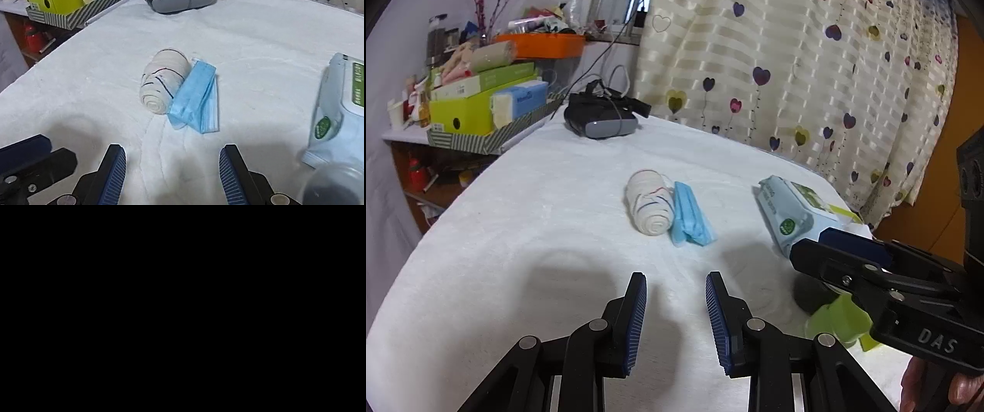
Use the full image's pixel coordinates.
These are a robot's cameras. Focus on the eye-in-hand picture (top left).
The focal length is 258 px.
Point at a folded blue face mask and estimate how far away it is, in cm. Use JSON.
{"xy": [197, 101], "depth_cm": 25.9}
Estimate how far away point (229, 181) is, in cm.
9.9
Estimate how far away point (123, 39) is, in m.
0.427
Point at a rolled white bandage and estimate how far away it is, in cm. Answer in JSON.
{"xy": [164, 80], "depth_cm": 27.0}
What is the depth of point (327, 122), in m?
0.204
